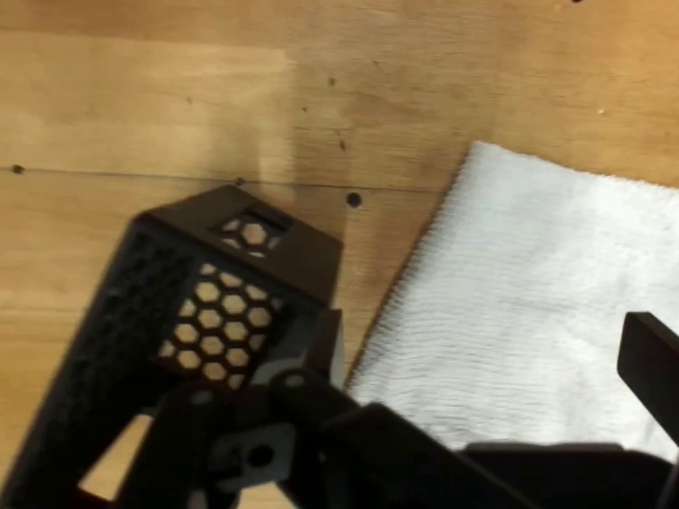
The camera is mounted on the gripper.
* **depth at the towel at (532, 296) (inches):** 12.8
* **far object the box at (301, 259) vs the spot at (447, 334):** spot at (447, 334)
* **depth of the spot at (618, 182) (inches):** 12.0
* **depth offset the spot at (83, 305) relative to the spot at (153, 475) (inches):** 9.9
* **range to the spot at (124, 30) (inches):** 11.9
* **distance between the towel at (532, 296) and the spot at (618, 182) (inches):** 3.5
* **distance camera to the spot at (326, 289) (inches):** 8.3
* **the spot at (63, 99) distance to camera (inches):** 12.3
